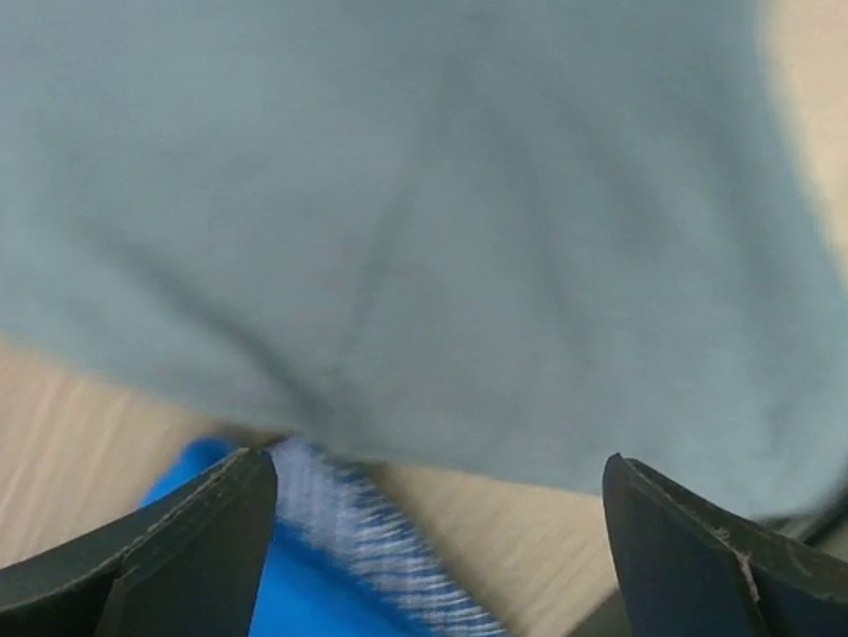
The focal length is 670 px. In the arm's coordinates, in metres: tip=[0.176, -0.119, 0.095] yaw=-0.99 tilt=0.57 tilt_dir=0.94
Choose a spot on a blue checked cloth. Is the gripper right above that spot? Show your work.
Blue checked cloth: at (328, 500)
Spot straight below the gripper: (494, 352)
Offset right in the image ≈ -0.056 m
Offset up in the image ≈ -0.055 m
Image right, in the arm's axes = (cos(yaw), sin(yaw)) = (cos(-0.99), sin(-0.99)) = (0.549, -0.836)
Image up, in the arm's axes = (-sin(yaw), cos(yaw)) = (0.836, 0.549)
Move = offset right × image right + offset up × image up = -0.056 × (0.549, -0.836) + (-0.055) × (0.836, 0.549) = (-0.077, 0.017) m
New position = tip + move = (0.176, -0.119) + (-0.077, 0.017) = (0.099, -0.102) m
Distance to move = √((-0.077)² + 0.017²) = 0.079 m
Lined up (within 0.02 m)? 0.079 ≥ 0.02, so no
